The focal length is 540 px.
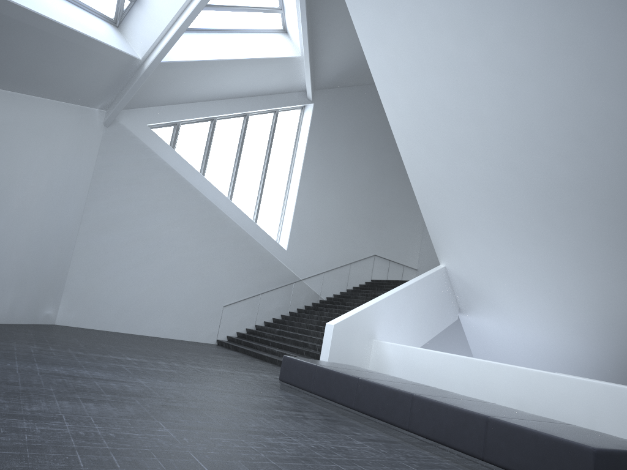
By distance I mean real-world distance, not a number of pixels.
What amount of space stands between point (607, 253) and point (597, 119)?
3120 millimetres

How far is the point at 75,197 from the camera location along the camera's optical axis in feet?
46.7

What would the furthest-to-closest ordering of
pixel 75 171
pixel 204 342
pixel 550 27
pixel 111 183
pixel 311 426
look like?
1. pixel 204 342
2. pixel 111 183
3. pixel 75 171
4. pixel 550 27
5. pixel 311 426

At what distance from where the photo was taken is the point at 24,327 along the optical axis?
40.0 feet

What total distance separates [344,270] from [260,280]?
4491mm

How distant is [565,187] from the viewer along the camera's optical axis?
1048 centimetres

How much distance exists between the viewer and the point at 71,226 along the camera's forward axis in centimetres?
1431

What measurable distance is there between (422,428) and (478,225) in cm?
861

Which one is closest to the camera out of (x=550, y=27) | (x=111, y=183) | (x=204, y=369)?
(x=550, y=27)

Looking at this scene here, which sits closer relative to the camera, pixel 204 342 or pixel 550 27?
pixel 550 27

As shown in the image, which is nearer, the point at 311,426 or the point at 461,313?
the point at 311,426

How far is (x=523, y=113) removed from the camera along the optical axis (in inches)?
399

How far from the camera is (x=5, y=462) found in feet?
11.0

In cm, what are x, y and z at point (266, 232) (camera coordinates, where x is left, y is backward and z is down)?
(168, -1949, -8)

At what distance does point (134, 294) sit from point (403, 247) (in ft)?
44.3

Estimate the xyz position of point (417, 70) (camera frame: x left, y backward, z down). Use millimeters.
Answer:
(-2283, -11876, -3596)

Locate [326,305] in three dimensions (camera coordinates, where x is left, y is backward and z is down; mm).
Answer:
(-490, -20199, 2631)

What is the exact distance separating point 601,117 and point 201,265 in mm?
12392

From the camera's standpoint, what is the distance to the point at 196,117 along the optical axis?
17364 mm

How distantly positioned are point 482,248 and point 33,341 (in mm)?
10770

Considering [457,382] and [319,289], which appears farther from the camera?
[319,289]

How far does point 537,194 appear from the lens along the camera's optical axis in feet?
37.0

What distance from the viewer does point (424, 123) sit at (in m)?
13.0
